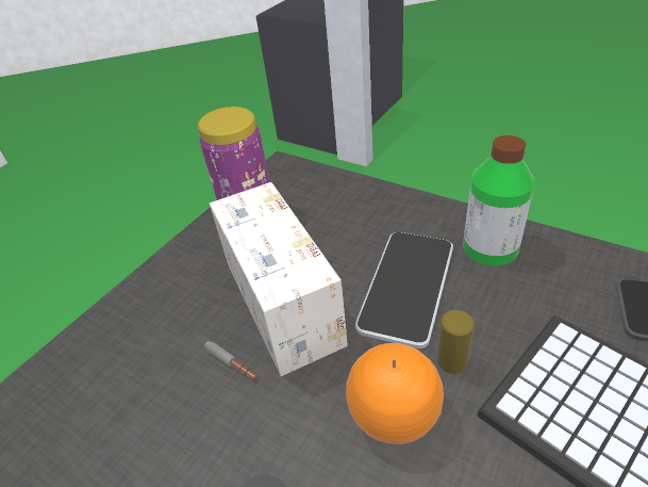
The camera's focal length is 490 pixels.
From where this photo was taken, how far away is the jar located at (x=232, y=150)?

Somewhere near 53.3cm.

What's the depth of the plug located at (x=229, y=359) in this frame?

Somewhere near 46.4cm.

Depth comparison between the phone located at (x=405, y=290) and the spot at (x=301, y=213): which is farther?

It would be the spot at (x=301, y=213).

What distance is the spot at (x=621, y=347) from the camera at?

Depth: 44.5cm.

Depth estimate for the box located at (x=281, y=277), please.

The box located at (x=281, y=277) sits about 42.0cm away.

What distance is the spot at (x=43, y=236) from the camera at?

That's 198.6cm.

The spot at (x=299, y=447) is how far from the camera?

It's 40.6cm away.

What's the depth to the spot at (x=263, y=308)?

The depth is 39.6cm.

